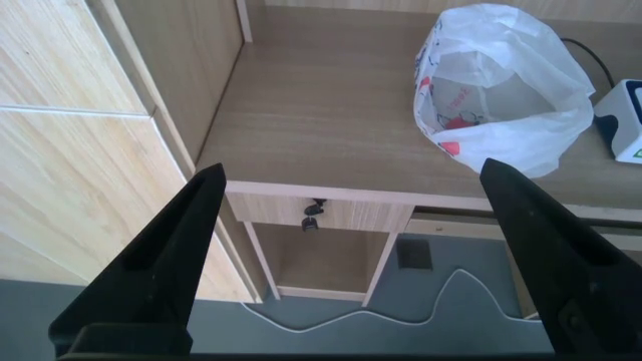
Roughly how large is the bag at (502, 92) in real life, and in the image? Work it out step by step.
Real size ~ 24.4 cm
Endpoints: (423, 45), (576, 137)
Apparent size = sqrt((576 - 423)**2 + (137 - 45)**2) = 179 px
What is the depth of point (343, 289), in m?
0.955
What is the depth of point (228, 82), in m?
0.568
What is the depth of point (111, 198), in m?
0.526
